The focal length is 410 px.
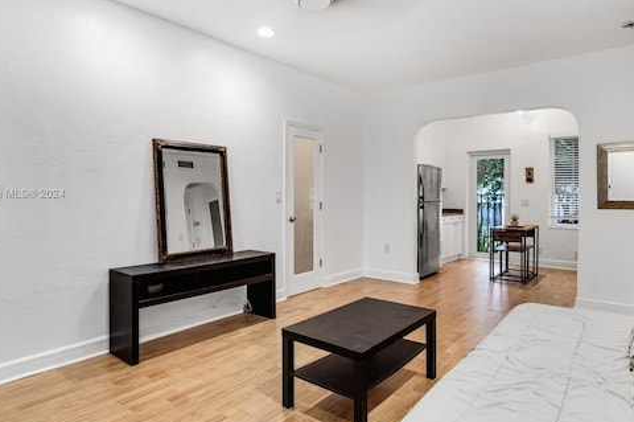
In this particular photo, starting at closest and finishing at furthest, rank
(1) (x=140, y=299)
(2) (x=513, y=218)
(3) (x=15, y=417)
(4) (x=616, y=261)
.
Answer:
(3) (x=15, y=417) < (1) (x=140, y=299) < (4) (x=616, y=261) < (2) (x=513, y=218)

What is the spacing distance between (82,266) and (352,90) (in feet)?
13.7

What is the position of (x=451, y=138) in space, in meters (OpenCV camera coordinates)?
(2.66, -1.45, 8.00)

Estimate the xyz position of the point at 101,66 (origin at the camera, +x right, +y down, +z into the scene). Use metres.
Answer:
(-1.68, -1.13, 3.13)

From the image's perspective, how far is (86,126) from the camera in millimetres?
3082

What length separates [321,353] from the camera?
10.6ft

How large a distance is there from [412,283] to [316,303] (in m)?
1.70

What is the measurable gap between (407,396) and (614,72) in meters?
3.92

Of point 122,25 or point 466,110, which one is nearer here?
point 122,25

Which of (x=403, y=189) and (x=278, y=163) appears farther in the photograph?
(x=403, y=189)

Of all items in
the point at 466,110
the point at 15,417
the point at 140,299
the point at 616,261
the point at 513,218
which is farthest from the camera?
the point at 513,218

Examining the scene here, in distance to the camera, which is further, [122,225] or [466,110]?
[466,110]

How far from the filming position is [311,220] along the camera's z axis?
5.22 metres

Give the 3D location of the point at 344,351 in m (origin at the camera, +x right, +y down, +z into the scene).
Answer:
(0.14, 0.71, 2.10)

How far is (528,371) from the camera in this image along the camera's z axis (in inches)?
65.7

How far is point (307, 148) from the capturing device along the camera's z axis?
515 cm

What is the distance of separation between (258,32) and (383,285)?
3565mm

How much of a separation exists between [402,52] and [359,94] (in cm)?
176

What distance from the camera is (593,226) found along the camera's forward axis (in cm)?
430

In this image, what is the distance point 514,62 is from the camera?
4554mm

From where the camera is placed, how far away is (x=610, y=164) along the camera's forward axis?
4.16 meters

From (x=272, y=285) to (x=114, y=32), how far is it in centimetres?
261

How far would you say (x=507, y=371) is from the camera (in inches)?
66.0
